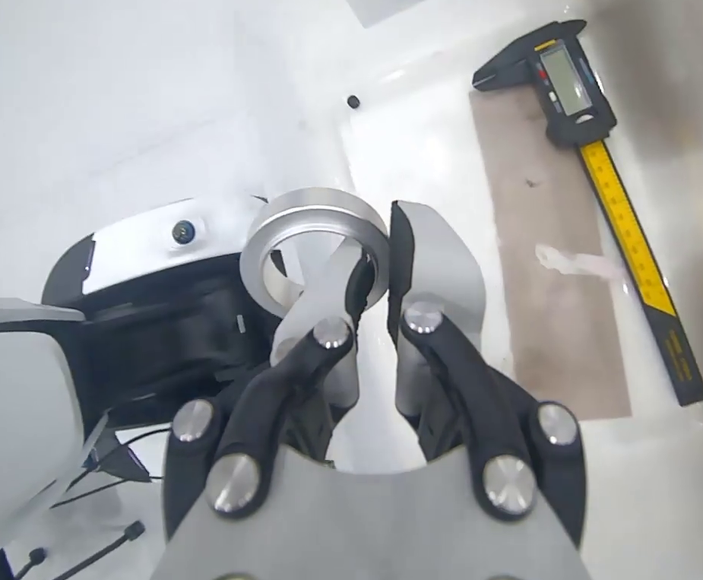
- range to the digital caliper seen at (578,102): 18.2 centimetres
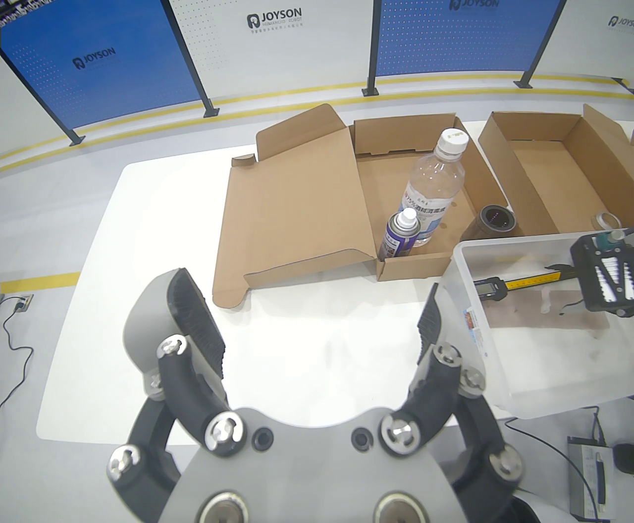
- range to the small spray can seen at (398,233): 31.0 centimetres
